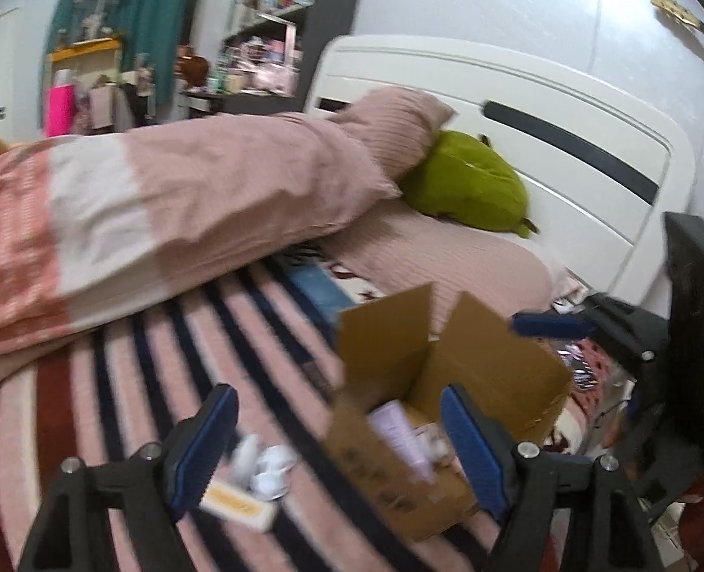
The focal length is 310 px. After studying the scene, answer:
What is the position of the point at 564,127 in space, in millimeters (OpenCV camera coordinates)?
(544, -411, 585)

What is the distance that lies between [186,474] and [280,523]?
0.25m

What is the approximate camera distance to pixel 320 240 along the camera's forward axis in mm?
661

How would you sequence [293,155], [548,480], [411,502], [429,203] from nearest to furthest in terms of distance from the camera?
1. [548,480]
2. [411,502]
3. [293,155]
4. [429,203]

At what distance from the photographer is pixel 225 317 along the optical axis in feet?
1.50

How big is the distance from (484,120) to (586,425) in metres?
0.80

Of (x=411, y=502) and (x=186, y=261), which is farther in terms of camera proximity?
(x=186, y=261)

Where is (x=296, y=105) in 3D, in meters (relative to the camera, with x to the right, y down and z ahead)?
(-0.260, -0.877, 1.313)

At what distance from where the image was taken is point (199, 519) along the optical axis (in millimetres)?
212

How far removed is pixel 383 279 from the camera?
22.69 inches

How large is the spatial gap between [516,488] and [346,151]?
0.56 m

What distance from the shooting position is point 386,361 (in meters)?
0.30

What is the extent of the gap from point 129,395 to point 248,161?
16.15 inches

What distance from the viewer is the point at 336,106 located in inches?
47.20

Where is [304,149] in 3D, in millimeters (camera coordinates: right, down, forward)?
(-85, -249, 525)

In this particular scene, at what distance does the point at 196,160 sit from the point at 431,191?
0.51m

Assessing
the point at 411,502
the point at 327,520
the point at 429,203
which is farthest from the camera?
the point at 429,203

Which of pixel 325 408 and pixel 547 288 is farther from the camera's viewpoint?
pixel 547 288

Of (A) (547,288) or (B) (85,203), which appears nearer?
(B) (85,203)

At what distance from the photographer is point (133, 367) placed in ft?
1.11

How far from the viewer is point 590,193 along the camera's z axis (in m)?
0.57

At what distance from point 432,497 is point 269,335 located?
12.93 inches

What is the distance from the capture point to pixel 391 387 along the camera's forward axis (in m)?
0.34
